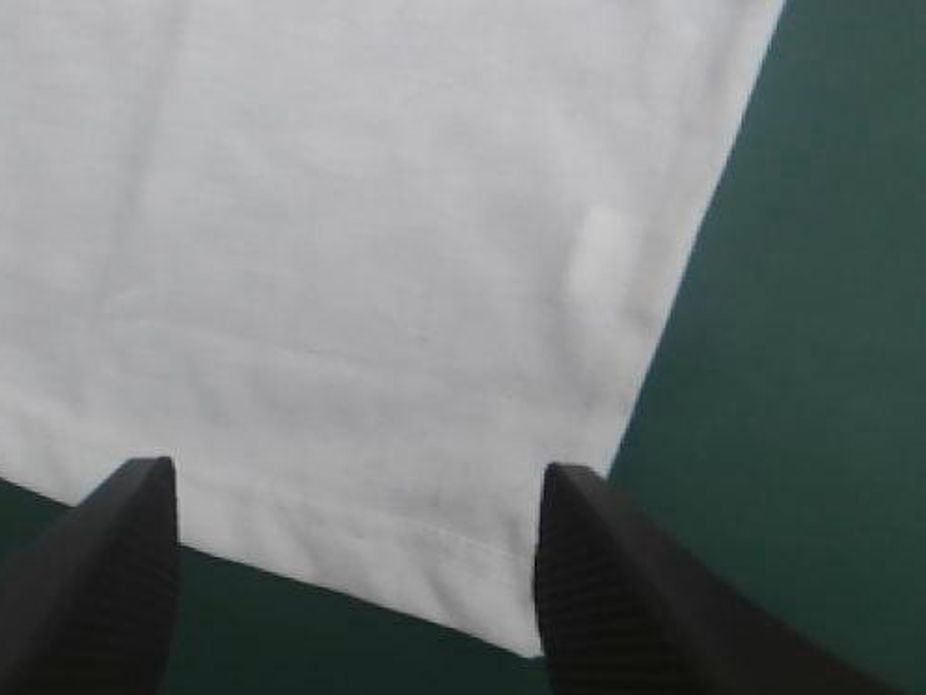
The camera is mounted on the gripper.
Q: Going by the picture from the wrist, should the gripper shift up or shift down to point at the cloth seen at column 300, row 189?
A) up
B) down
A: A)
Q: Forward distance along the gripper's axis, fingertips to the cloth?
A) 3 centimeters
B) 11 centimeters
C) 6 centimeters
A: B)
Q: For the next grasp on the cloth, shift left or shift right?
A) left
B) right
A: A)
